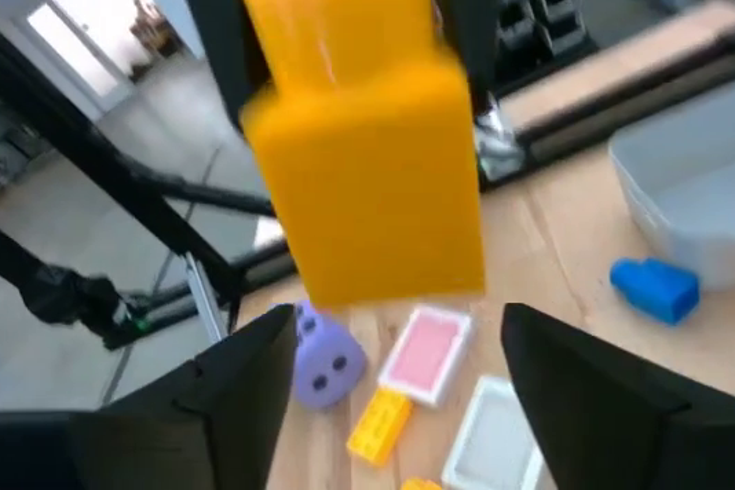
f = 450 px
[request] Which way would you flick the blue brick at pixel (x=658, y=285), right or left from the camera's view, to shrink its gap to the small yellow plastic brick at pixel (x=370, y=442)?
[reply] Left
[request] Pulling a string tight with the small yellow plastic brick at pixel (x=370, y=442) as the anchor and the blue brick at pixel (x=658, y=285) as the far end, which way does it stretch in the image, left or right?
[reply] Right
